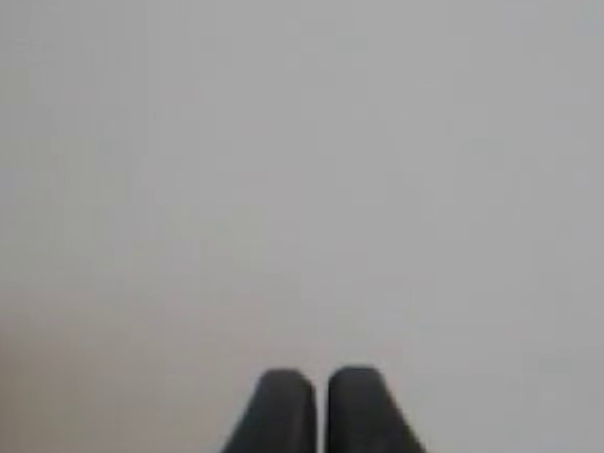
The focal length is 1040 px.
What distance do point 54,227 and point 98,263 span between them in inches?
1.29

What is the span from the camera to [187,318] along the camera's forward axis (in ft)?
2.044

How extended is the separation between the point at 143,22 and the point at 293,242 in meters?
0.151

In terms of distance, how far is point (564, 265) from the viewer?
611 mm

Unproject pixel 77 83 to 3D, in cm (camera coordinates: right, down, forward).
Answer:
(-12.2, -7.8, 57.0)

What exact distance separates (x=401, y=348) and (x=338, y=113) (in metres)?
0.152

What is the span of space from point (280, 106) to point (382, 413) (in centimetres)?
47.8

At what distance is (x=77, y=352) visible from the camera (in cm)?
63.1

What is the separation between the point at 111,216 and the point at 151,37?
4.24 inches

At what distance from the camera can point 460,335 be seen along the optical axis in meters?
0.628

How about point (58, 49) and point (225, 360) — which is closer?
point (58, 49)

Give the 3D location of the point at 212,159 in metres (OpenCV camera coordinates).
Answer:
(-0.050, -0.038, 0.586)

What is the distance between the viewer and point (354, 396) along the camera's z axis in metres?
0.109

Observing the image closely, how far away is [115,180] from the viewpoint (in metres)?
0.591

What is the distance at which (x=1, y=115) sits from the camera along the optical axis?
22.69 inches

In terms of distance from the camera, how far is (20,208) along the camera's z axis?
1.959ft

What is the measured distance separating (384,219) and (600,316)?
14.4 centimetres

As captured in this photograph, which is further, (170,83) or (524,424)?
(524,424)

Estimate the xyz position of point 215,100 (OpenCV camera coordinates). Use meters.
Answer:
(-0.048, -0.070, 0.573)

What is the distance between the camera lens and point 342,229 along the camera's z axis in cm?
60.3
